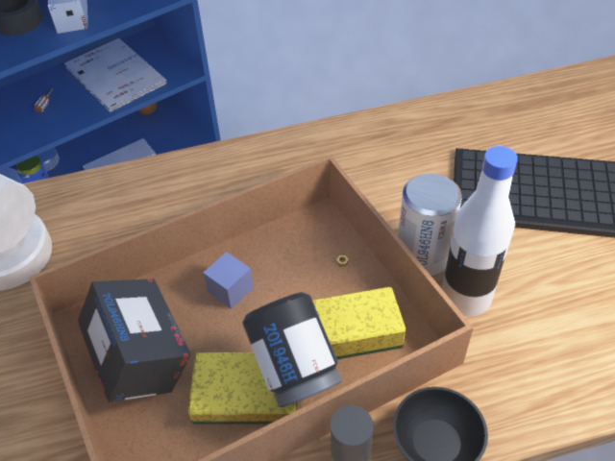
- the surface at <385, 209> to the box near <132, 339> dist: 39.1 cm
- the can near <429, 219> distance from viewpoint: 78.6 cm
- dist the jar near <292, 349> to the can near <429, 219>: 22.3 cm
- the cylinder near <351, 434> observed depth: 67.8 cm
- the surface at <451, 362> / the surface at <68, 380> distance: 40.7 cm
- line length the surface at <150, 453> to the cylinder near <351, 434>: 21.7 cm
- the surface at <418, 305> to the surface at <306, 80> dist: 142.1 cm
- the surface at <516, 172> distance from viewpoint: 96.0 cm
